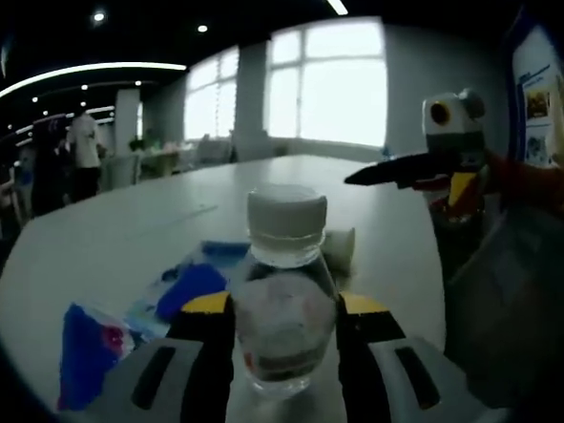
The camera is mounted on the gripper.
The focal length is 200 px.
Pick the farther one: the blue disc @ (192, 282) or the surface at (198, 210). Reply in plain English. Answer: When the blue disc @ (192, 282) and the surface at (198, 210) are compared by camera distance, the farther is the surface at (198, 210).
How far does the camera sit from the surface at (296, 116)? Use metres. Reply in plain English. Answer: The surface at (296, 116) sits 2.484 metres from the camera.
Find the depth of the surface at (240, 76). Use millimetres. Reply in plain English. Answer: The estimated depth of the surface at (240, 76) from the camera is 2734 millimetres.
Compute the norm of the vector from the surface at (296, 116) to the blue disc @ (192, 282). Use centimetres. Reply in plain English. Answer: A straight line from the surface at (296, 116) to the blue disc @ (192, 282) would be 263.6 centimetres long.
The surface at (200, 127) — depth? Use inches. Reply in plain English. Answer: From the viewpoint of this photo, the surface at (200, 127) is 140.3 inches away.
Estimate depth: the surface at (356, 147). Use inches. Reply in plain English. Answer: From where the picture was taken, the surface at (356, 147) is about 85.2 inches away.
